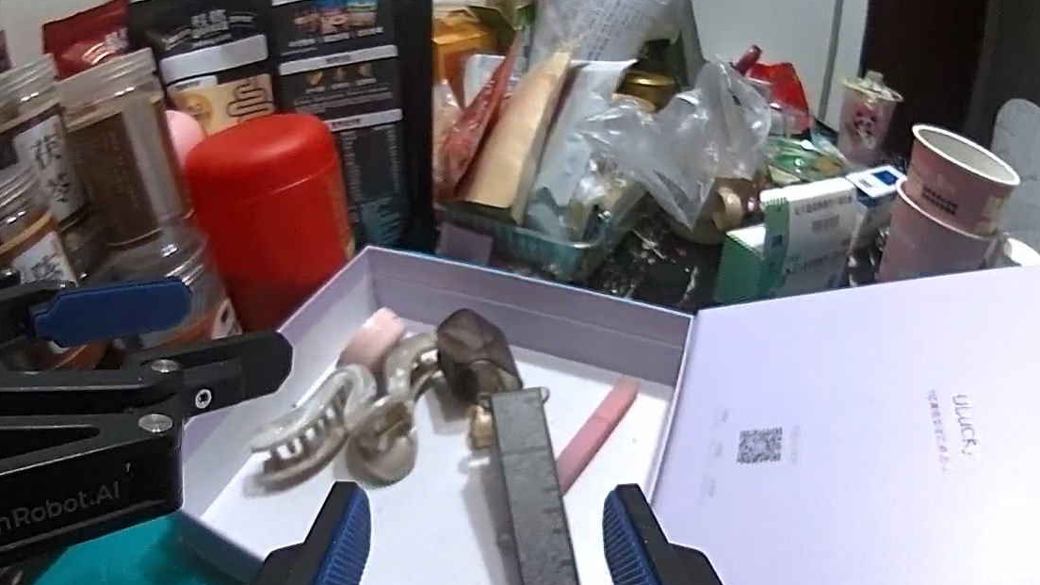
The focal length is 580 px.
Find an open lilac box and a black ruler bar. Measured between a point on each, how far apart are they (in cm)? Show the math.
Open lilac box: pixel (650, 317), depth ≈ 32.9 cm
Black ruler bar: pixel (537, 511), depth ≈ 24.6 cm
Difference in the image plane ≈ 11.5 cm
Depth difference = 32.9 − 24.6 = 8.3 cm
Distance = √(difference in the image plane² + depth difference²) = √(11.5² + 8.3²) = 14.2 cm
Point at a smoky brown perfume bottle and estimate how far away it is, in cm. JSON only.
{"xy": [476, 346], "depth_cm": 32.2}
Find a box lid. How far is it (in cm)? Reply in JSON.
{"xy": [923, 454], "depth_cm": 16.8}
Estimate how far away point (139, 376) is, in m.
0.112
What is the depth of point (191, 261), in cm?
29.2
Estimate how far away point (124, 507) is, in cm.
8.9
